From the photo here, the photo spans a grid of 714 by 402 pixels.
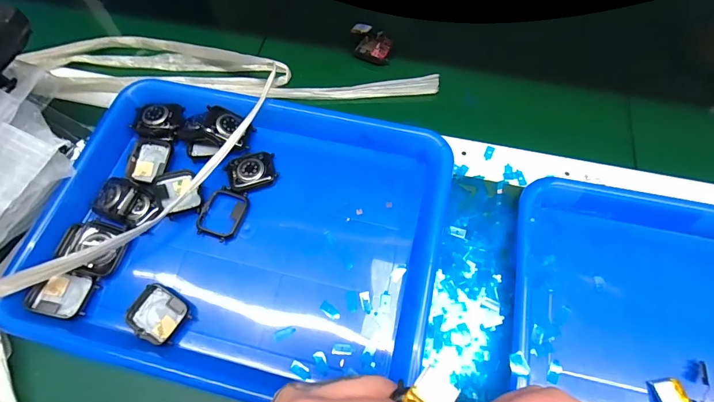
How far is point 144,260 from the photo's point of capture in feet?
1.071

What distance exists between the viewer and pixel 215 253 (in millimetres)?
325

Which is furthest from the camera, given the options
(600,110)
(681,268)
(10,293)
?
(600,110)

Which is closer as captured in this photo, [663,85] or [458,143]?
[458,143]

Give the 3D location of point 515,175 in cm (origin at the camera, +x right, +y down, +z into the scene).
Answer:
(15.1, -2.4, 35.4)

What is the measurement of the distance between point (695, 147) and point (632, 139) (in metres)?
0.146

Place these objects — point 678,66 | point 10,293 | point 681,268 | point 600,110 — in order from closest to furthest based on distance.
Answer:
point 10,293, point 681,268, point 678,66, point 600,110

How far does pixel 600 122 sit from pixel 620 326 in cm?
108.0

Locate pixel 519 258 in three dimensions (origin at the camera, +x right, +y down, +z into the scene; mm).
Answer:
(130, 46, 297)

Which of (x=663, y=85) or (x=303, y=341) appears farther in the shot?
(x=663, y=85)

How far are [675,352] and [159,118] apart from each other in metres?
0.489

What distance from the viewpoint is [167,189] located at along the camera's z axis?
1.105 ft

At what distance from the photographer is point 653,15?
100.1 cm

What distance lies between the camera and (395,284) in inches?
12.30

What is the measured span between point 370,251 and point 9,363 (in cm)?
29.2

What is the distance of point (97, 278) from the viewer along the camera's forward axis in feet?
1.007

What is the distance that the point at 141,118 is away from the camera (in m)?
0.356

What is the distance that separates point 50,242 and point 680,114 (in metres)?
1.391

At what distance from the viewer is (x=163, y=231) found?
1.088 feet

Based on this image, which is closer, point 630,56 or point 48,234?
point 48,234

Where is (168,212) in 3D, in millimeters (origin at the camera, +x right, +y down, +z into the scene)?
(-161, 10, 318)

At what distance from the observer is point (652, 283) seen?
0.316 m

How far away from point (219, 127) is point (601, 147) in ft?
4.086
